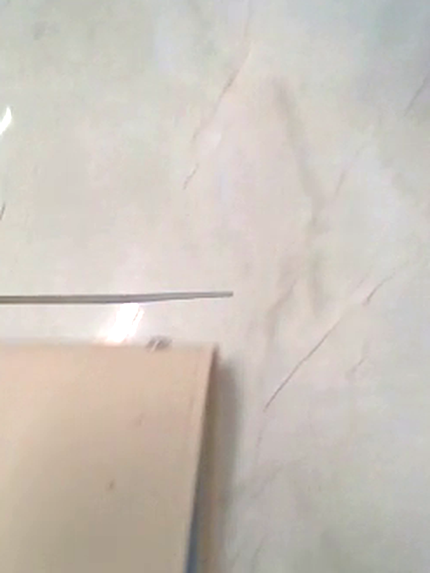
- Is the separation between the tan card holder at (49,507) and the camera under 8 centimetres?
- no
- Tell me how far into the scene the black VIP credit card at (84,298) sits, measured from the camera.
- 21.6 centimetres
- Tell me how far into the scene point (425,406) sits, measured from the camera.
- 18.3 centimetres
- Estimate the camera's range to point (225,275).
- 21.4 centimetres
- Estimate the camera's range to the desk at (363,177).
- 23.0 centimetres
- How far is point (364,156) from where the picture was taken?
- 23.6 centimetres
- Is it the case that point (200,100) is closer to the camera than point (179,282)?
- no
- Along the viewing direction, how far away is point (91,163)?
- 25.2 centimetres
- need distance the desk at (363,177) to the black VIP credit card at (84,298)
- 10.0 centimetres
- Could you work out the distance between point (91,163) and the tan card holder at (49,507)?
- 13.3 centimetres
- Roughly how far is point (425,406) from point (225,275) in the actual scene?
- 7.0 centimetres
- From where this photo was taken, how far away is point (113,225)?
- 23.2 centimetres
